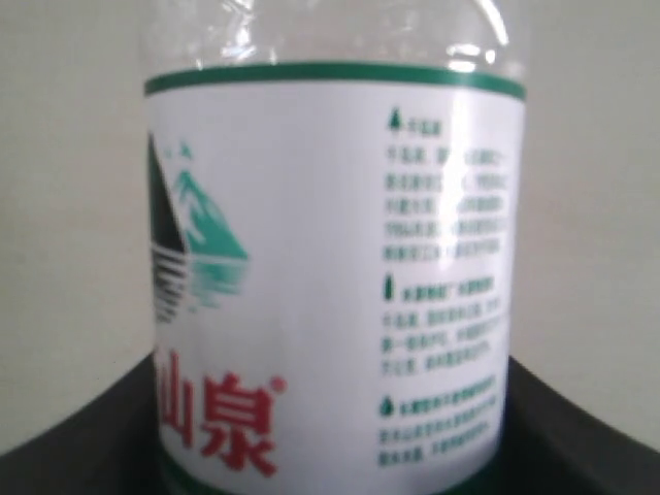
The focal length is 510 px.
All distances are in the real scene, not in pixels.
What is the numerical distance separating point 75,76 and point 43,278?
0.07 m

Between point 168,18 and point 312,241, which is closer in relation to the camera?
point 312,241

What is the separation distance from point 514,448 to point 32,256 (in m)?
0.17

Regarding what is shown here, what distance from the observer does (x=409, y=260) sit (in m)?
0.07

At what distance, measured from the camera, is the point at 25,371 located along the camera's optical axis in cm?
18.2

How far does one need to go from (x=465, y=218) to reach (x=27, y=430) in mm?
184

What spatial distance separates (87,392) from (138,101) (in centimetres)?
10.5

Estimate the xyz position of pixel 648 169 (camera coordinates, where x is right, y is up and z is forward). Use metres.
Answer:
(0.117, 0.021, 0.188)

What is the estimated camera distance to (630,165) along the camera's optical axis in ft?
0.61

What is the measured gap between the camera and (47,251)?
7.15 inches

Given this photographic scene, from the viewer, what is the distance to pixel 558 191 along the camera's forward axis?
0.612 ft

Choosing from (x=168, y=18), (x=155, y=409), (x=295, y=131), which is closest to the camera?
(x=295, y=131)

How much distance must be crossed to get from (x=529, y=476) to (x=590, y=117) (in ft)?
0.49

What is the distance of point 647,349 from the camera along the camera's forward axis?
0.19 meters

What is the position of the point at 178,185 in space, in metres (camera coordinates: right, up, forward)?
(-0.020, 0.006, 0.068)

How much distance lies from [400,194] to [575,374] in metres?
0.16

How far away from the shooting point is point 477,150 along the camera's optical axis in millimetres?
70

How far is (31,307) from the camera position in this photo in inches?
7.16

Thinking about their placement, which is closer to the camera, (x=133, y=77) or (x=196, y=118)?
(x=196, y=118)

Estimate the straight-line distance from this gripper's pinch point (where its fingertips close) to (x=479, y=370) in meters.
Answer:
0.05

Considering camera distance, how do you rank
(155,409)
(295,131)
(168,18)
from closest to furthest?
(295,131)
(155,409)
(168,18)

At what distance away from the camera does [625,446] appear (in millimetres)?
71

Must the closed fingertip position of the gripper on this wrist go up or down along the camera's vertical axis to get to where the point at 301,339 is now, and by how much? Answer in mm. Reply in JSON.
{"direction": "up", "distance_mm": 17}

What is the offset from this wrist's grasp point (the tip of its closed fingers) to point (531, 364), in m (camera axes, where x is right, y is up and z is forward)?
(0.075, -0.019, 0.067)

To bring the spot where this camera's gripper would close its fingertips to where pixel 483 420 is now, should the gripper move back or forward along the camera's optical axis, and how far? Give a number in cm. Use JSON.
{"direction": "back", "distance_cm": 4.2}

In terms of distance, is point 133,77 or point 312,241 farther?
point 133,77

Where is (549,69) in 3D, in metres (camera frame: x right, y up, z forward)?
(0.080, 0.057, 0.185)
